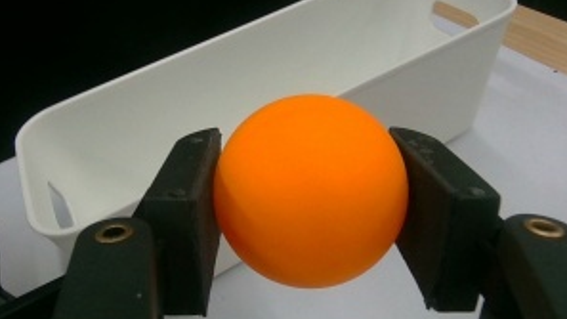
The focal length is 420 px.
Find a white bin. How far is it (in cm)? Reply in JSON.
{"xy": [357, 44], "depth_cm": 31.1}
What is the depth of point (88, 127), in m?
0.24
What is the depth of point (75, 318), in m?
0.05
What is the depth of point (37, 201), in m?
0.19
